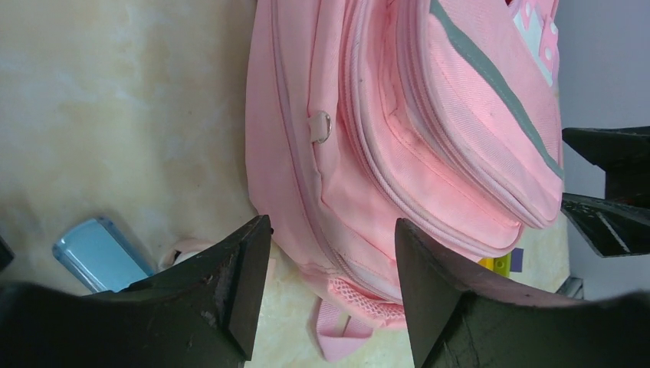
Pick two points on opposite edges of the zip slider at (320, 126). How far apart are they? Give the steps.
Actual size ≈ 1.4 cm
Edges: (318, 111), (323, 142)
Size in the image = √((323 - 318)² + (142 - 111)²) = 31 px
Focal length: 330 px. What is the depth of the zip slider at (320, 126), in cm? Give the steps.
Depth = focal length · actual size / size in the image = 330 · 1.4 / 31 = 14.9 cm
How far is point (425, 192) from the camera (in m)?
0.184
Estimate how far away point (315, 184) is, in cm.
16.2
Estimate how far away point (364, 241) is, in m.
0.178
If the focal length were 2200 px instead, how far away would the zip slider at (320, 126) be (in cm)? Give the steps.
Depth = focal length · actual size / size in the image = 2200 · 1.4 / 31 = 99.4 cm
